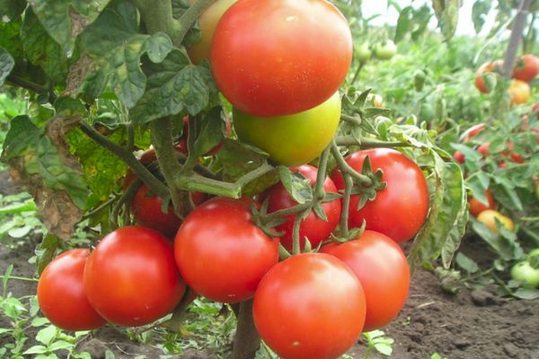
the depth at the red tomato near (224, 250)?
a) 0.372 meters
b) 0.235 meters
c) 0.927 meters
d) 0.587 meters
d

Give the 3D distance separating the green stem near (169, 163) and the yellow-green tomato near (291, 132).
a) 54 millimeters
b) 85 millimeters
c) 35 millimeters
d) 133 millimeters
b

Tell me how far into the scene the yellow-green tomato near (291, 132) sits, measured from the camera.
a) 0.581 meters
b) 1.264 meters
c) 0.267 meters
a

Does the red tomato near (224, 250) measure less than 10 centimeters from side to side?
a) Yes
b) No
a

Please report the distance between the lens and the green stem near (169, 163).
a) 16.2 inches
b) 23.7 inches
b

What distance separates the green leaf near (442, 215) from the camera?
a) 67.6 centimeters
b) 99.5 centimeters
a

